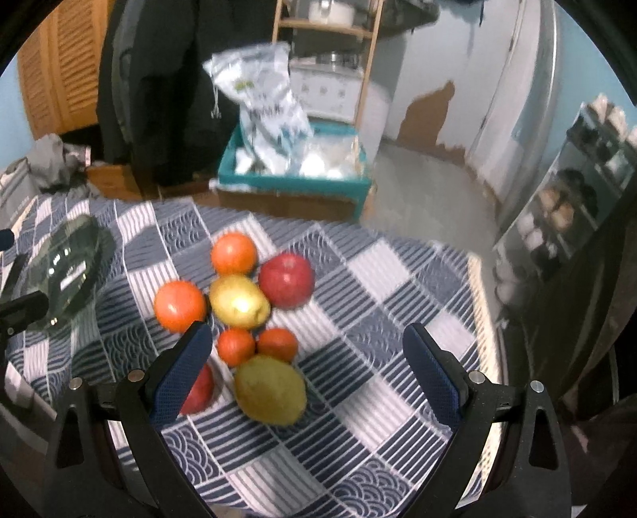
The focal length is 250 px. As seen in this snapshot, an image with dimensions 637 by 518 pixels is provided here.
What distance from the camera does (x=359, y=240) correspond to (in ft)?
1.221

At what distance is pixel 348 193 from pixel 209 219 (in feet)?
1.035

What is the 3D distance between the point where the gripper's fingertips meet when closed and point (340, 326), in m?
0.194

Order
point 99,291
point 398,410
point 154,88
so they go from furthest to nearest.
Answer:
point 154,88 > point 99,291 > point 398,410

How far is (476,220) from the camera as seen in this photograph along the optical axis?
3.601ft

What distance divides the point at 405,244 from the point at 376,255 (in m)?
0.058

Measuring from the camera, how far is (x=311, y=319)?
31.4 cm

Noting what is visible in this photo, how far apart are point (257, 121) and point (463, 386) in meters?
0.582

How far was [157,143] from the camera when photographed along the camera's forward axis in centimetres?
52.0

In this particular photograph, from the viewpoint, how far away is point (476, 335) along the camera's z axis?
285 mm

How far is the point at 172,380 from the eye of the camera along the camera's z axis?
0.232 ft

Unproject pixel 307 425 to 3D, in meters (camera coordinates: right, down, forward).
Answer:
(-0.001, 0.187, 0.227)

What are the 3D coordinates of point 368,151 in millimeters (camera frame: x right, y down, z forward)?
(295, -519, 1101)

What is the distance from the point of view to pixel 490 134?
3.807ft

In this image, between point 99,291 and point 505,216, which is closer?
point 99,291

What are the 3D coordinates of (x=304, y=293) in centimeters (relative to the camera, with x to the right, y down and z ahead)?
(-0.4, 4.2, 28.6)

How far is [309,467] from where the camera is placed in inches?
7.47

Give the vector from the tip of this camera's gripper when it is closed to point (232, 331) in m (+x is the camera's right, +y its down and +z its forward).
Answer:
(-0.085, 0.045, 0.126)

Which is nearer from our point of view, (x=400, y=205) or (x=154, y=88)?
(x=154, y=88)

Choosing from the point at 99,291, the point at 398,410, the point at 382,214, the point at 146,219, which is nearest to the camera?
the point at 398,410

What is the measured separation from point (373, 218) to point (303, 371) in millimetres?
832

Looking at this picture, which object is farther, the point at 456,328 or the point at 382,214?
the point at 382,214

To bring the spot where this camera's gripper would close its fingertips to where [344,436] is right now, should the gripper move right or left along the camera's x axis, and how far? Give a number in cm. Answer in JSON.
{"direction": "right", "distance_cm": 3.9}

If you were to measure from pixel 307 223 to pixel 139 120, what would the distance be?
0.527 metres

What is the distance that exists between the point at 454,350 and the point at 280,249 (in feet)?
0.958

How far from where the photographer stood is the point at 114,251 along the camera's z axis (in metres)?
0.316

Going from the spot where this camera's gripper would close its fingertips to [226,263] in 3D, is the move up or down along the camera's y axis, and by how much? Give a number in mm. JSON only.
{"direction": "up", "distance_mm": 29}
